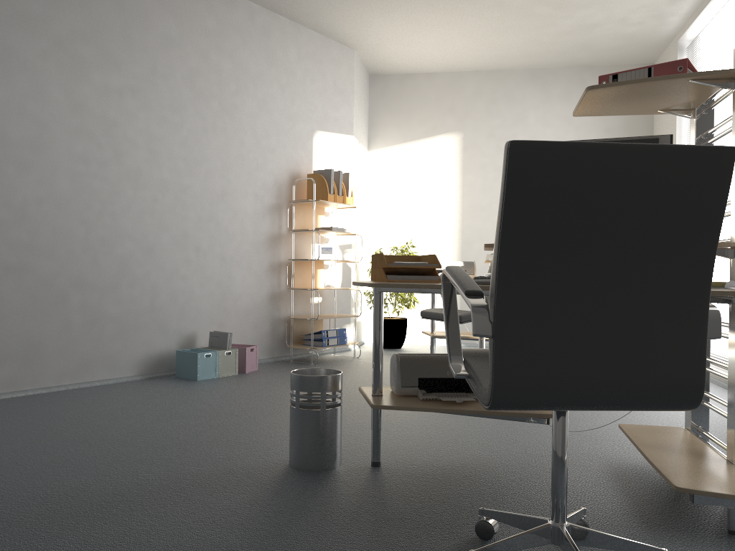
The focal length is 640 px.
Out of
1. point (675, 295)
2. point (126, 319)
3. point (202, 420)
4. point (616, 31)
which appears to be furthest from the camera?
point (616, 31)

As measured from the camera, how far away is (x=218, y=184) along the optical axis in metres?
5.00

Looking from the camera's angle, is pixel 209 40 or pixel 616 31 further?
pixel 616 31

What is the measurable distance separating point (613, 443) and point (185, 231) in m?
3.28

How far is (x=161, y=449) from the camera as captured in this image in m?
2.71

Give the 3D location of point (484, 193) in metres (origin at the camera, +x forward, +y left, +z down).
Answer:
(6.89, -1.27, -0.89)

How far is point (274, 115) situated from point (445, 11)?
1.69 metres

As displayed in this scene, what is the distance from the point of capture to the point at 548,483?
2351mm

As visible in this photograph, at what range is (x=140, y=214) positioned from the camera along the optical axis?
445 cm

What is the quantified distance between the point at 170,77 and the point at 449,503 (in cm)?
375

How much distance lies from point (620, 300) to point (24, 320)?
358 cm

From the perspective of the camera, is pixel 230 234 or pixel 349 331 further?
pixel 349 331

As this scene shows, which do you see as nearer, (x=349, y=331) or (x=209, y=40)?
(x=209, y=40)

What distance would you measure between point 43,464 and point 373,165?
205 inches

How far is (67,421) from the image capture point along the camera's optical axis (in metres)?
3.19

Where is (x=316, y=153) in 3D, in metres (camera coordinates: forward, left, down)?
(5.90, 0.47, -1.14)

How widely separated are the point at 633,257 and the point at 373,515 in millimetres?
1152

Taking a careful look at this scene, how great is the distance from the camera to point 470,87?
692cm

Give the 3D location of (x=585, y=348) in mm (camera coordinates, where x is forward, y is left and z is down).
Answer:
(1414, -484, 162)

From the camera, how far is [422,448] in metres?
2.79

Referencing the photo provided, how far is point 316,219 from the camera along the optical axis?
5815 millimetres

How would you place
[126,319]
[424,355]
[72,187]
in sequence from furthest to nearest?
[126,319]
[72,187]
[424,355]

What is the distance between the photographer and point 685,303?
1.42m
